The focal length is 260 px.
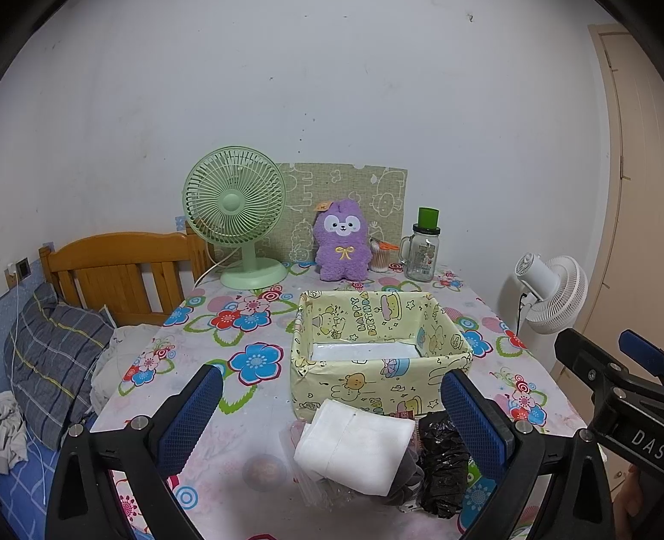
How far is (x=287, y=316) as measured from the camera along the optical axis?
1.612ft

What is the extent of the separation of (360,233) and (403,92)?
439 millimetres

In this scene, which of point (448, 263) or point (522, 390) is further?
point (448, 263)

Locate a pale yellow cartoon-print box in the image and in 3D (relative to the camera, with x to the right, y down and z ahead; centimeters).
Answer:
(371, 379), at (3.9, 10.6, 23.8)

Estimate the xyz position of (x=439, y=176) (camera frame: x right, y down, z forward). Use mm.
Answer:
(316, -282, 701)

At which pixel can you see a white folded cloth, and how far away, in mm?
(353, 446), 178 mm

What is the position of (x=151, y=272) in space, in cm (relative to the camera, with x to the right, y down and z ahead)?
(-60.3, -0.4, 73.5)

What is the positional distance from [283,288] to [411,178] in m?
0.468

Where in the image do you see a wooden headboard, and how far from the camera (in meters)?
(115, 274), 0.704 meters

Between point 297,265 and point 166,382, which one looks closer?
point 166,382

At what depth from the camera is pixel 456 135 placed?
0.654 m

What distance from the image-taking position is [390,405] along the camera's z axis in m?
0.259

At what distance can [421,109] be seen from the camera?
62.6 cm

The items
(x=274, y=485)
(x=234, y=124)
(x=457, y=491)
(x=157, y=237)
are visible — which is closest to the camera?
(x=457, y=491)

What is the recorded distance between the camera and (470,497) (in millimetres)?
162

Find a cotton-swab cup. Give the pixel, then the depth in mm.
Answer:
(380, 258), 697 mm

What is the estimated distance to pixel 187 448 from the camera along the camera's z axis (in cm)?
6.5

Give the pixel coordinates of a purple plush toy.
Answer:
(343, 244)

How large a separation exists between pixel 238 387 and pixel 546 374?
502mm

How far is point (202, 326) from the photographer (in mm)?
444

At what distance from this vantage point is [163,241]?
0.684 m

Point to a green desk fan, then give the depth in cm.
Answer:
[235,214], 49.0 cm

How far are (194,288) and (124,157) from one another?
20.92 inches
